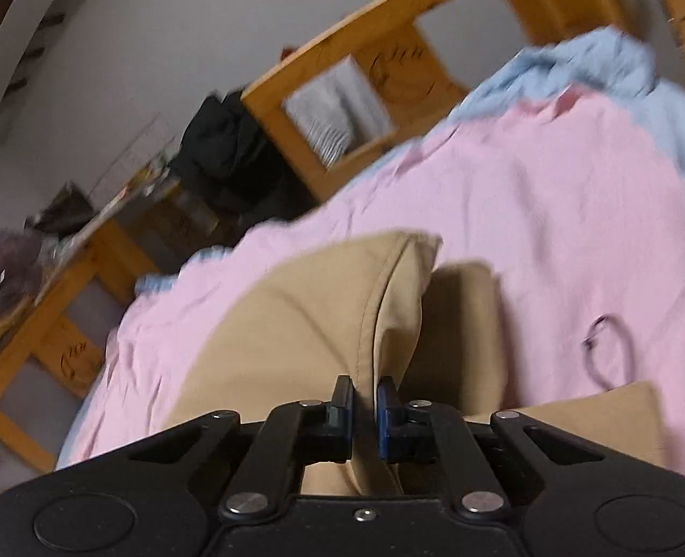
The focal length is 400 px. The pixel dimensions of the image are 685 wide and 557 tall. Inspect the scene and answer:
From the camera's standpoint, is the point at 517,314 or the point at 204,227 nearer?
the point at 517,314

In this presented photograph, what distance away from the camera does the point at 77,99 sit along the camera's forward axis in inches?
90.07

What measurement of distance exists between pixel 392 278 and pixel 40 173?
387.8 cm

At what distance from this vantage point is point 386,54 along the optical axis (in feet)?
1.791

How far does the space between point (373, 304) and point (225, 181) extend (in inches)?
37.55

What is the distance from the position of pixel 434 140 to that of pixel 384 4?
230mm

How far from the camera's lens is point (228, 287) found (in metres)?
0.606

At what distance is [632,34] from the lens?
1.166ft

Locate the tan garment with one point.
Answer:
[308, 328]

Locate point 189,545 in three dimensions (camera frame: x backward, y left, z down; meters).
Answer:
(-0.044, 0.022, 0.037)

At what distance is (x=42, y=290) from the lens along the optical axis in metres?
0.631

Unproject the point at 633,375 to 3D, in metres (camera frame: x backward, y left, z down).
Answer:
(-0.149, -0.137, 0.046)

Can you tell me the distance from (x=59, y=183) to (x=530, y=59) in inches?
142.36

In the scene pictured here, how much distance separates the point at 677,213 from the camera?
18.9 centimetres

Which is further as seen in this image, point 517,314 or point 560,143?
point 560,143

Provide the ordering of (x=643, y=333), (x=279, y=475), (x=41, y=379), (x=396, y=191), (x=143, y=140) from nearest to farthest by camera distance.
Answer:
(x=279, y=475), (x=643, y=333), (x=396, y=191), (x=41, y=379), (x=143, y=140)

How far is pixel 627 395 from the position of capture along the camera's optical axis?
110 millimetres

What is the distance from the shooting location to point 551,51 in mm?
415
